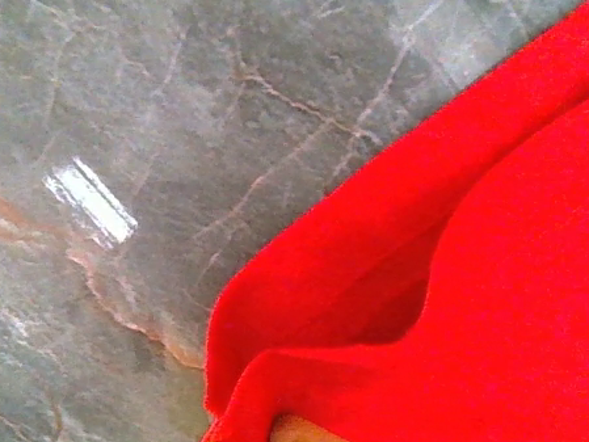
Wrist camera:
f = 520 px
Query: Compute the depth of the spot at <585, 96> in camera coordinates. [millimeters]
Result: 75
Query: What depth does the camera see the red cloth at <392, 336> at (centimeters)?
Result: 8.3
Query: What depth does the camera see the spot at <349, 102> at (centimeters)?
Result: 7.7
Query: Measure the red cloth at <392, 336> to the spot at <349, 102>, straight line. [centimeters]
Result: 3.7
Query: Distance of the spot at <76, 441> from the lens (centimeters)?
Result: 9.3
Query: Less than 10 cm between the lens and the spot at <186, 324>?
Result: Yes.
